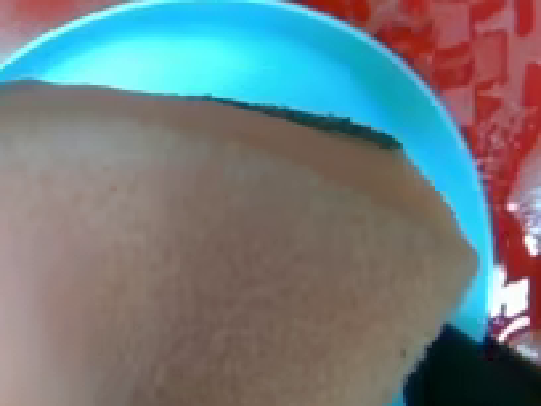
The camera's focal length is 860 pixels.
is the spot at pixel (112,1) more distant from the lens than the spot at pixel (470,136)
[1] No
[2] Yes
[1]
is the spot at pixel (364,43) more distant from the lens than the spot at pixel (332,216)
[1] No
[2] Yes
[2]
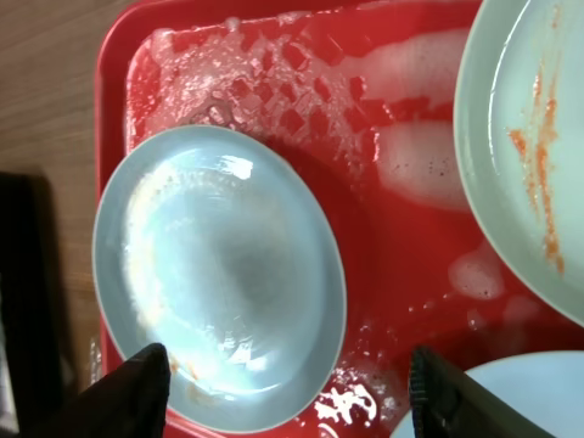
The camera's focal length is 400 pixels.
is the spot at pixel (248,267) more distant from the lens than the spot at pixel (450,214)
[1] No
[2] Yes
[2]
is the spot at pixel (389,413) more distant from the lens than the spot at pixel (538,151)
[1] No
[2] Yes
[2]
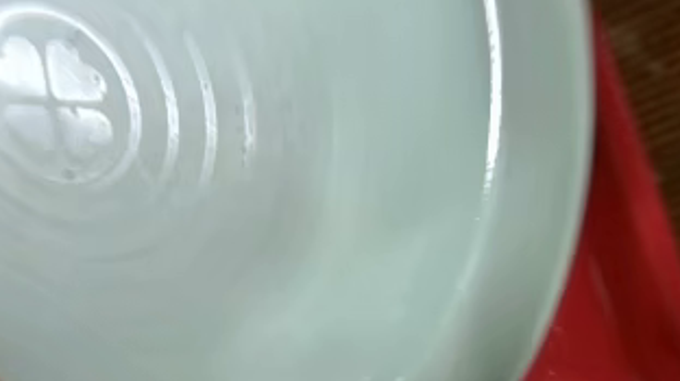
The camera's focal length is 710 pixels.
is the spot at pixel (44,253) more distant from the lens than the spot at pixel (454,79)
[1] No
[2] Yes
[2]
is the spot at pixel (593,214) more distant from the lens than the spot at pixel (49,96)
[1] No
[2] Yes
[1]
